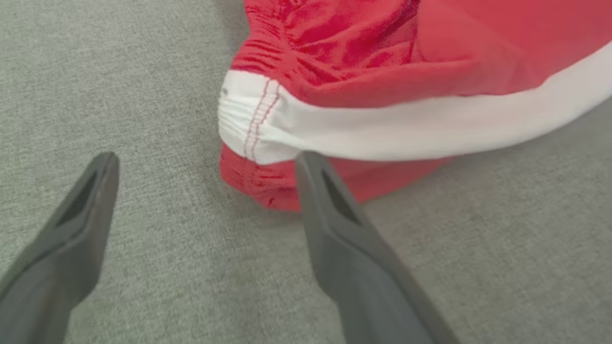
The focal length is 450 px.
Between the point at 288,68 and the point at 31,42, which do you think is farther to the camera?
the point at 31,42

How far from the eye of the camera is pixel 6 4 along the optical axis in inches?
9.34

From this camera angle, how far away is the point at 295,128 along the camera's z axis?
0.137 metres

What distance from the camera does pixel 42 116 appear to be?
0.584 ft

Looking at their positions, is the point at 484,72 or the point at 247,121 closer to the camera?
the point at 247,121

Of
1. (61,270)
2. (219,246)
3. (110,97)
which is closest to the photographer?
(61,270)

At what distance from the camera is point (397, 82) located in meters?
0.146

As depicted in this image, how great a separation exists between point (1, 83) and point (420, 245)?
0.662 ft

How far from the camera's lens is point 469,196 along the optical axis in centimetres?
20.2

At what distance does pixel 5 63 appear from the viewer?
197 mm

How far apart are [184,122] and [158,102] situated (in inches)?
0.73

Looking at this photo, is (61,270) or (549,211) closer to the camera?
(61,270)

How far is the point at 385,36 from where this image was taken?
0.203 m

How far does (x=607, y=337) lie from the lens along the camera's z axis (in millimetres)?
180

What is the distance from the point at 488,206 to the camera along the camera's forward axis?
0.662 feet

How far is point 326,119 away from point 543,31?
0.438ft

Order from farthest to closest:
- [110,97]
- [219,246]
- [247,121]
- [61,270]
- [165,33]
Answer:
[165,33], [110,97], [219,246], [247,121], [61,270]

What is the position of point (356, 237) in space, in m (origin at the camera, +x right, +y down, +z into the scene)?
(0.009, 0.012, 0.085)

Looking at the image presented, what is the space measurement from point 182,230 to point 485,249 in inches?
4.58

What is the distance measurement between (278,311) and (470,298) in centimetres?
7.0

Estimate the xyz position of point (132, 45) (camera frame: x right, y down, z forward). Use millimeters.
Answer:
(-92, -68, 222)

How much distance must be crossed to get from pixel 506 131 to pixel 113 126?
0.158 metres

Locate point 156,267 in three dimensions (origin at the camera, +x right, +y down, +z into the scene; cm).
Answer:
(-5.2, 3.4, 15.0)
